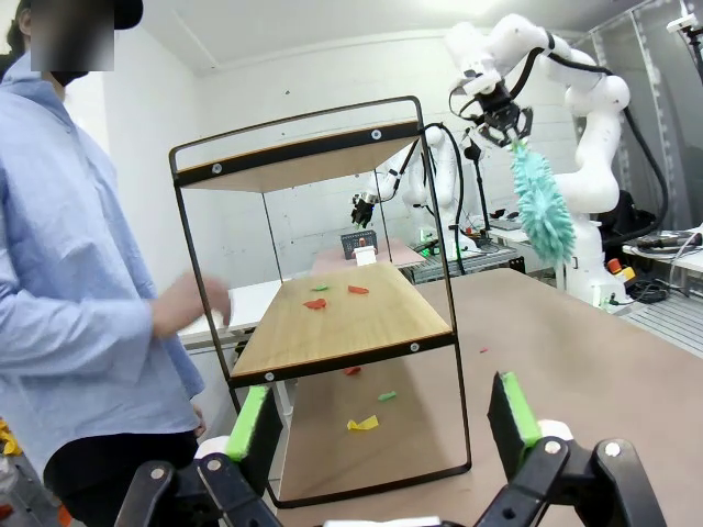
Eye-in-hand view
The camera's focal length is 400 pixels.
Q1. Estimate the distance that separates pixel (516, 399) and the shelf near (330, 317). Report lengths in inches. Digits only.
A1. 13.2

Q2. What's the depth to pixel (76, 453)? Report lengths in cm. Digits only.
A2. 38.8

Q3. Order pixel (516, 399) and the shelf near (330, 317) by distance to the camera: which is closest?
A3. pixel (516, 399)

